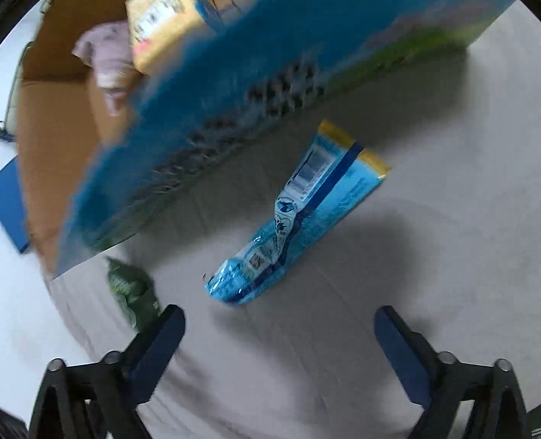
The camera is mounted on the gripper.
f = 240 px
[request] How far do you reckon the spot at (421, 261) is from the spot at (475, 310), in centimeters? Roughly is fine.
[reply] 6
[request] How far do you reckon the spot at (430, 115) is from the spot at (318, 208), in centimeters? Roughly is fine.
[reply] 8
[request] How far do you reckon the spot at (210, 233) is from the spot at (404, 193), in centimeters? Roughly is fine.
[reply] 13
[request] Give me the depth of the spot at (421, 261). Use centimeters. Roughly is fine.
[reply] 12
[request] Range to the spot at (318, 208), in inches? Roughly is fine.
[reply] 5
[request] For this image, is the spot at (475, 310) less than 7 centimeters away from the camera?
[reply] no
